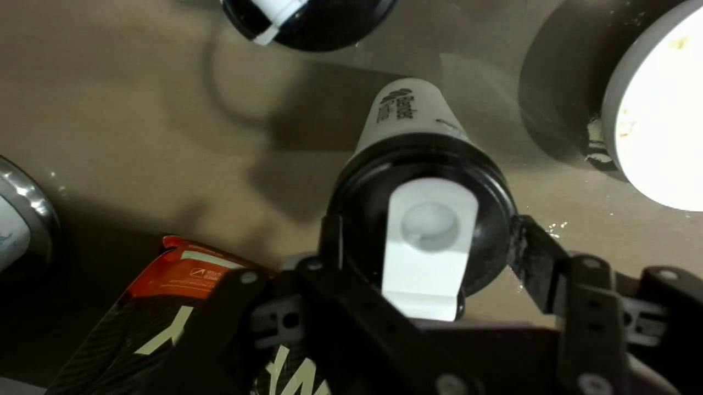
### Find the depth of pixel 279,114.
381 millimetres

### Find the depth of pixel 144,181.
433 millimetres

### Find the depth of pixel 171,239.
455 millimetres

### Find the depth of pixel 63,21.
359 millimetres

### Find the depth of pixel 679,118.
307 millimetres

### Find the depth of pixel 311,18.
200 millimetres

### What depth does the camera see pixel 183,147 at?
408 millimetres

### Report the point-to-point distance between pixel 183,147 and pixel 311,18.
260 millimetres

